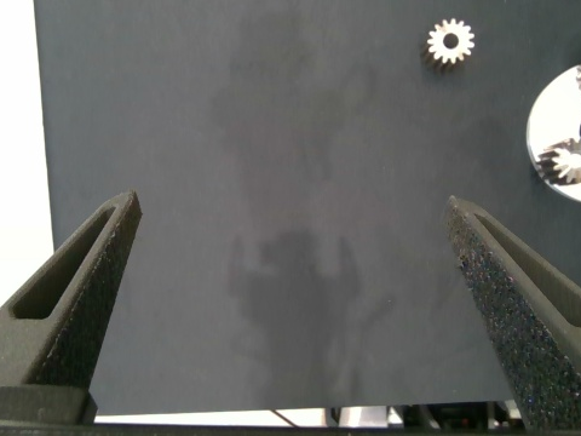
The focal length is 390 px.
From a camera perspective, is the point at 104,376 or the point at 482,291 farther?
the point at 104,376

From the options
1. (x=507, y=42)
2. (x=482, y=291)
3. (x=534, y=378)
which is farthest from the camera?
(x=507, y=42)

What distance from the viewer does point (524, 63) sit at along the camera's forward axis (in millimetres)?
409

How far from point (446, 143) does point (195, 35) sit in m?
0.285

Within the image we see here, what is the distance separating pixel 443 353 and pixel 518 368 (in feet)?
1.151

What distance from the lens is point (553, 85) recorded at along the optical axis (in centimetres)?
40.0

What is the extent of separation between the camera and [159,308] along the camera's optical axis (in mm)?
413

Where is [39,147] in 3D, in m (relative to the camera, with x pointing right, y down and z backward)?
(-0.279, -0.079, -0.413)

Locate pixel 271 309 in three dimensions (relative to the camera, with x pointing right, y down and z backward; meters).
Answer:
(-0.021, 0.096, -0.412)

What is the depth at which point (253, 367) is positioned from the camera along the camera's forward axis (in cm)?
41.2

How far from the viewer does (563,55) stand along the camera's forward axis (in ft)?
1.341

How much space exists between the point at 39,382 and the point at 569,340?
3.81 inches

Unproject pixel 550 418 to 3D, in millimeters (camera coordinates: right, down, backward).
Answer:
(51, 40, -82)

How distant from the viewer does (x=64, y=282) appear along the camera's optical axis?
0.285 ft

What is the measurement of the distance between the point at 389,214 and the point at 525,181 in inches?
5.44

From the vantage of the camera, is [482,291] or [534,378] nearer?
[534,378]

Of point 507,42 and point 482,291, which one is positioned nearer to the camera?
point 482,291

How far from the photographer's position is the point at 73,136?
1.351ft

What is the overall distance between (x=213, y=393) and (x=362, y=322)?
0.572 ft

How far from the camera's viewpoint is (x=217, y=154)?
0.412 metres

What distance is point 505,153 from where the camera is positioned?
0.410m

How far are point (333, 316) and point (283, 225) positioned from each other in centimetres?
10.7

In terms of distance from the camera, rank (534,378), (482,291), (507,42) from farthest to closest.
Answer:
1. (507,42)
2. (482,291)
3. (534,378)
